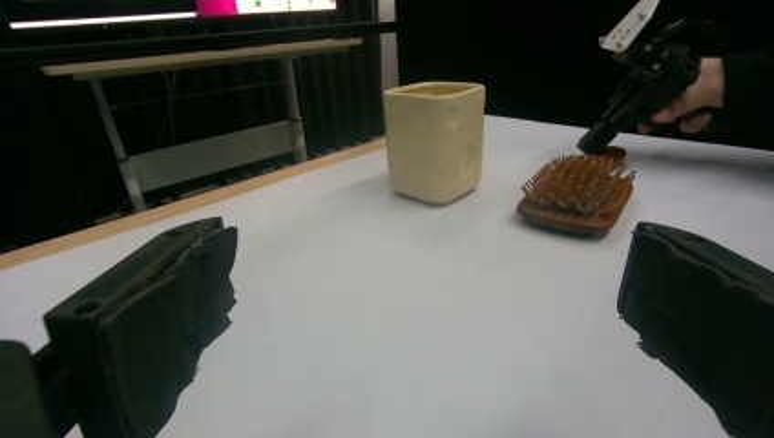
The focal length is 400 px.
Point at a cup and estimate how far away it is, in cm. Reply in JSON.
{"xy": [433, 110], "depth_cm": 35.8}
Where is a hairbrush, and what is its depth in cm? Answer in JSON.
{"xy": [579, 188], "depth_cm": 34.6}
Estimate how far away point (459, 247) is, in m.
0.331
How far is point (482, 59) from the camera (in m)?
1.491
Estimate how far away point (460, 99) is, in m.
0.365
